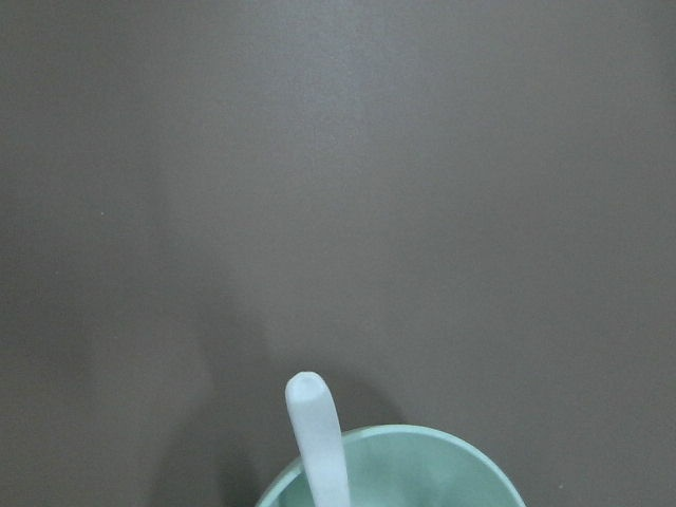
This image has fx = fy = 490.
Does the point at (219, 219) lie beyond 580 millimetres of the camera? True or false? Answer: False.
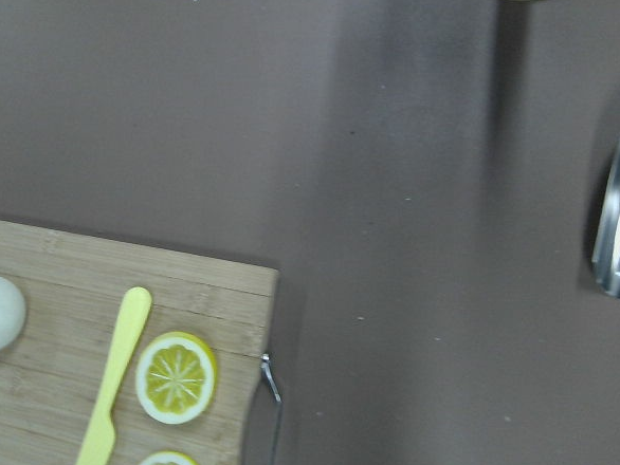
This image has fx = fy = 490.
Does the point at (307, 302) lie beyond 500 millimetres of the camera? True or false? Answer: False.
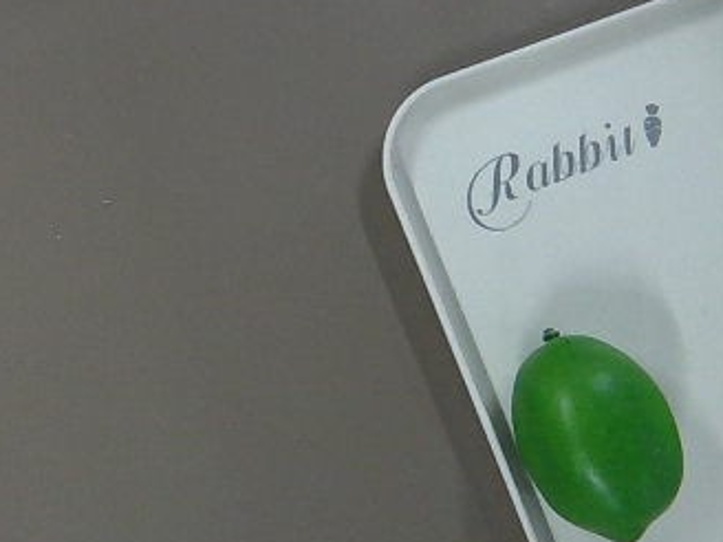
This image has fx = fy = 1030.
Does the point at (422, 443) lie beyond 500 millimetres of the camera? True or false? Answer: False.
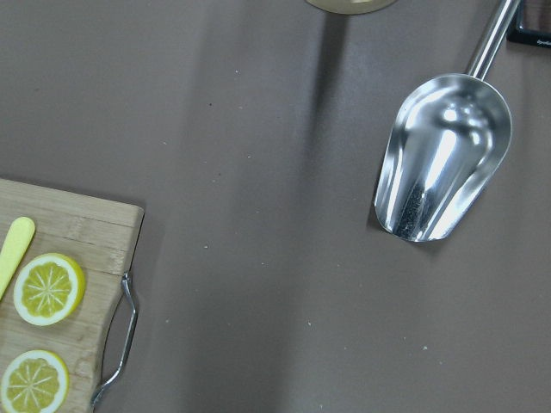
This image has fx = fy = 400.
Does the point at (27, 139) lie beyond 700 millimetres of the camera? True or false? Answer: False.
